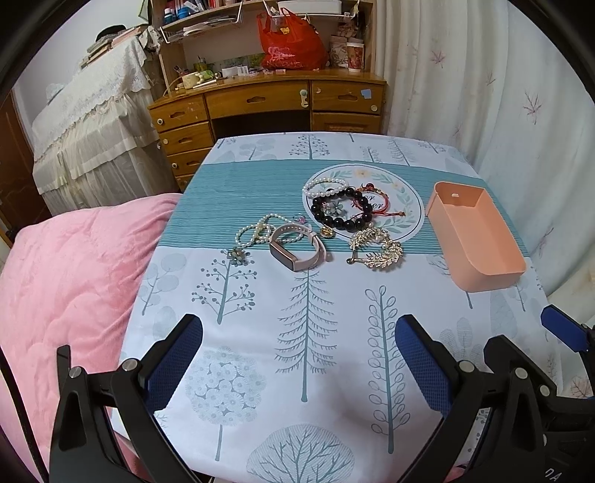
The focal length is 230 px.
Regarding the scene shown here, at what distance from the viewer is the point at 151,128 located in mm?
971

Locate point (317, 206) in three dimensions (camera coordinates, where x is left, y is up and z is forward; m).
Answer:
(-0.031, 0.066, 0.328)

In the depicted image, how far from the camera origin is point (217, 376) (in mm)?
204

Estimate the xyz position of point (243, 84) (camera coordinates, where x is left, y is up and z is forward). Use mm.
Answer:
(235, 743, 797)

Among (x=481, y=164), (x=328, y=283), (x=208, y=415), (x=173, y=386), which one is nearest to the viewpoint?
(x=173, y=386)

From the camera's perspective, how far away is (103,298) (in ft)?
1.31

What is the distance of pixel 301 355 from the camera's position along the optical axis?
21.6cm

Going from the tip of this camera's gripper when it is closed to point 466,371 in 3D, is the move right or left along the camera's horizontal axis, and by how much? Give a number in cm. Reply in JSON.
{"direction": "right", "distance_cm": 6.2}

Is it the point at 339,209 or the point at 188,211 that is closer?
the point at 339,209

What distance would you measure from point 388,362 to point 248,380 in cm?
14.4

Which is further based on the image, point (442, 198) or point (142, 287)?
point (442, 198)

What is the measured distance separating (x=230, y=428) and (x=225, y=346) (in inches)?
3.63

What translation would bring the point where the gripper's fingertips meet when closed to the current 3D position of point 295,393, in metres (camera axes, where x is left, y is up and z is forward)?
(0.001, -0.103, 0.062)

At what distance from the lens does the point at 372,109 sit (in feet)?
2.85

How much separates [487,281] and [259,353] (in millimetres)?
287

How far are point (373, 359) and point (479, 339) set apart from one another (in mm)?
146

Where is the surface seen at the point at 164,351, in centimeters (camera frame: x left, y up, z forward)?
(5.2, -4.0, 7.4)

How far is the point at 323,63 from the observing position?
888 mm

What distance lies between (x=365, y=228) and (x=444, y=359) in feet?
0.84

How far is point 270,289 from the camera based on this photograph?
0.867 ft

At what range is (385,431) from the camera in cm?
15.9

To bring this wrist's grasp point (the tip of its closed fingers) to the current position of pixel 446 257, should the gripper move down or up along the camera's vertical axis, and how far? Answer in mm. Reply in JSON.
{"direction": "up", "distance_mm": 27}

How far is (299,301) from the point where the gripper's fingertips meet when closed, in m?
0.12

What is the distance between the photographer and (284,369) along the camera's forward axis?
0.21m

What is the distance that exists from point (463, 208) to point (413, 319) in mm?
356

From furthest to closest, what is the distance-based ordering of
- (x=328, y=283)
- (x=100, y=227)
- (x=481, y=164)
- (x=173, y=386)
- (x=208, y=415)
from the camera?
(x=100, y=227)
(x=481, y=164)
(x=328, y=283)
(x=208, y=415)
(x=173, y=386)
